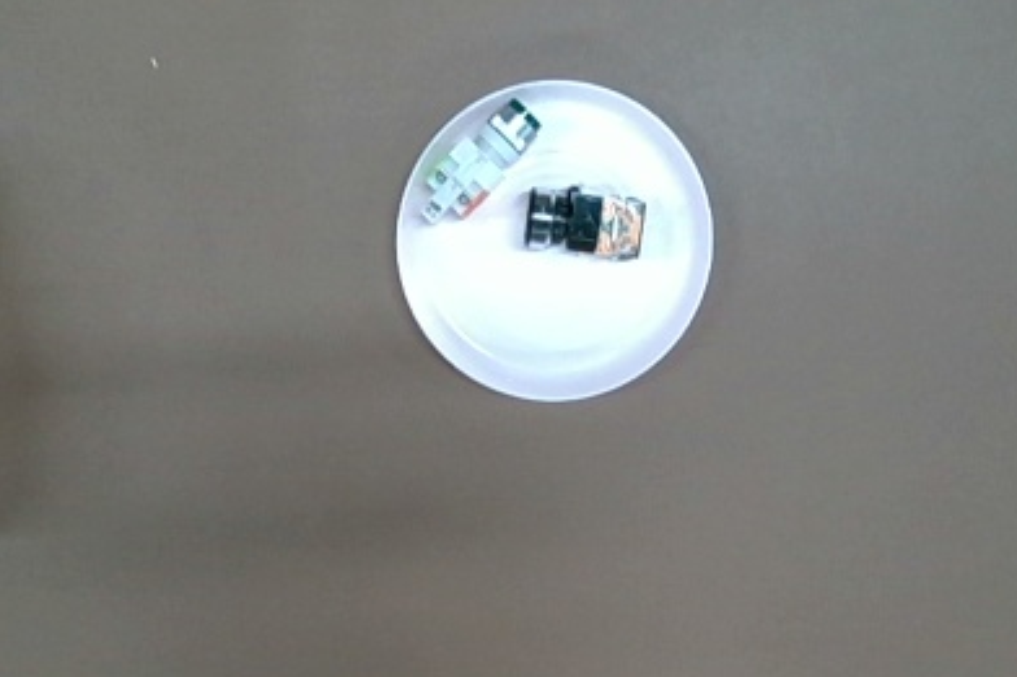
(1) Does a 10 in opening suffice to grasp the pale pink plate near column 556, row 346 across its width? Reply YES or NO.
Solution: YES
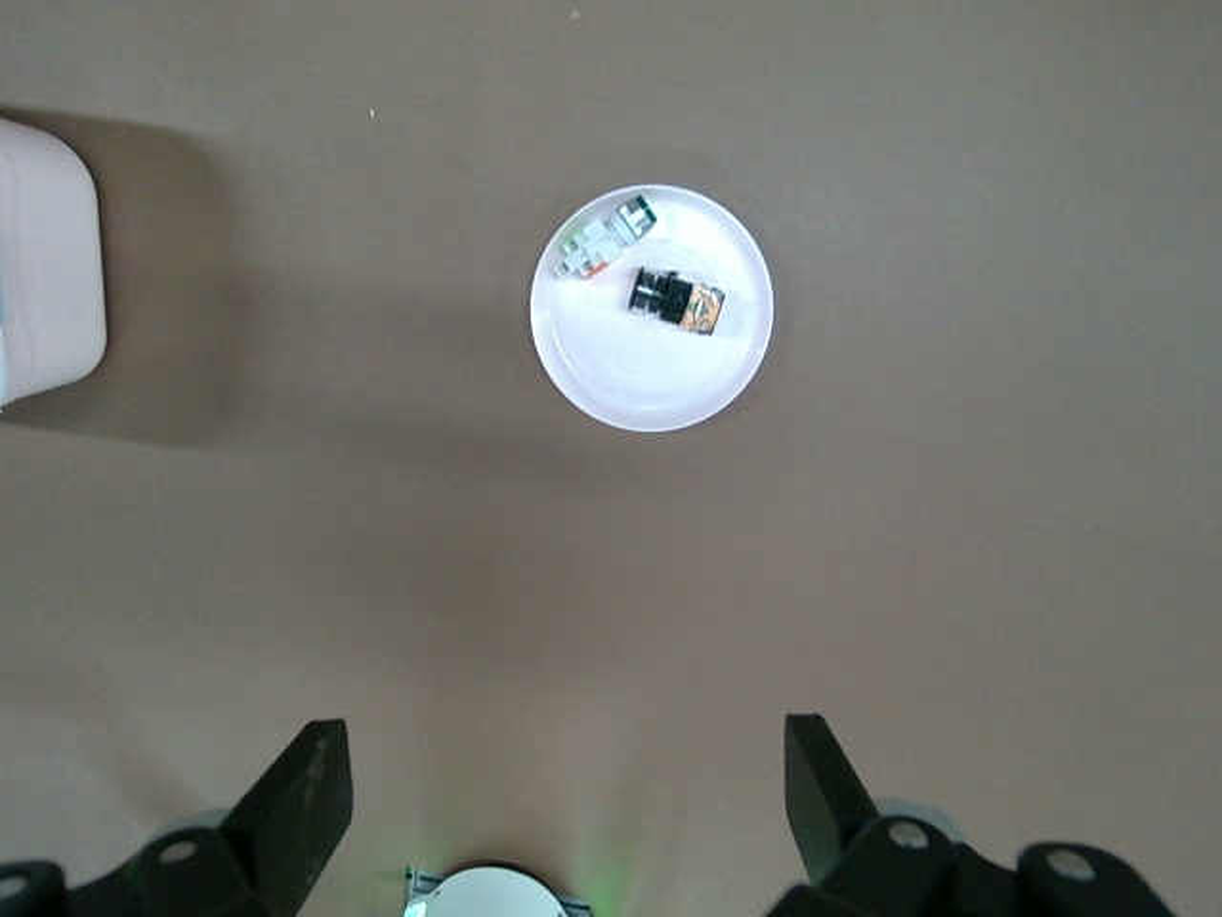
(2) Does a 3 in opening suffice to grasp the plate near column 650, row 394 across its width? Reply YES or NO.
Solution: NO
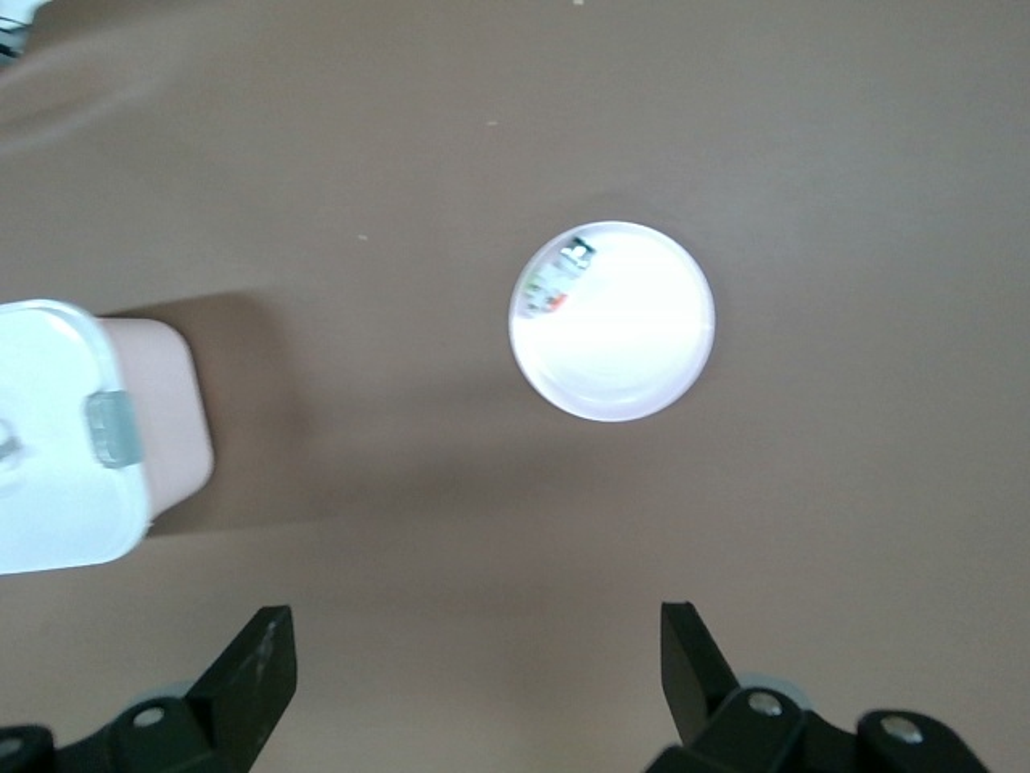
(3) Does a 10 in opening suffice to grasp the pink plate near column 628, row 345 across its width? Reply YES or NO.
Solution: YES
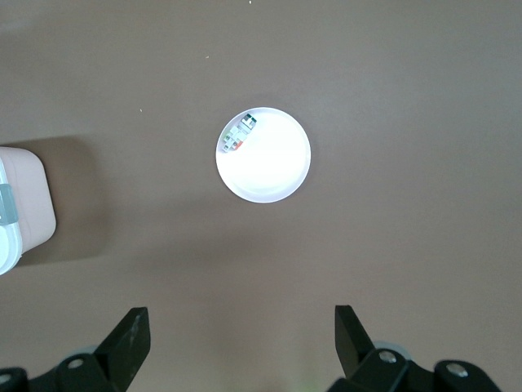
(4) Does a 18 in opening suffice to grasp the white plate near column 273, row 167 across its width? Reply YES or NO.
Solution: YES
